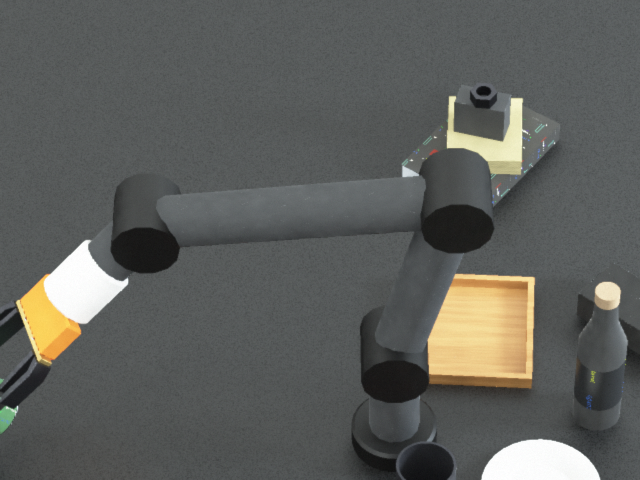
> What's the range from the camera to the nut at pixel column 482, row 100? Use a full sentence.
The distance between the lens and the nut at pixel column 482, row 100 is 3.33 meters.
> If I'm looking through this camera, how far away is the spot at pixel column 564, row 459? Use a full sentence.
Relative to the camera, the spot at pixel column 564, row 459 sits at a depth of 3.06 meters.
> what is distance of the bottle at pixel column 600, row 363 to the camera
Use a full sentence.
The bottle at pixel column 600, row 363 lies at roughly 3.01 meters from the camera.
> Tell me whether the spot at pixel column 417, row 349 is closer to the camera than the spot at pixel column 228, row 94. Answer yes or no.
Yes
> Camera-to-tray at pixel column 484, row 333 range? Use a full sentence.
Seen from the camera, the tray at pixel column 484, row 333 lies at a depth of 3.21 meters.
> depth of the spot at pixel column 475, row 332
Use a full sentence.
Relative to the camera, the spot at pixel column 475, row 332 sits at a depth of 3.21 meters.
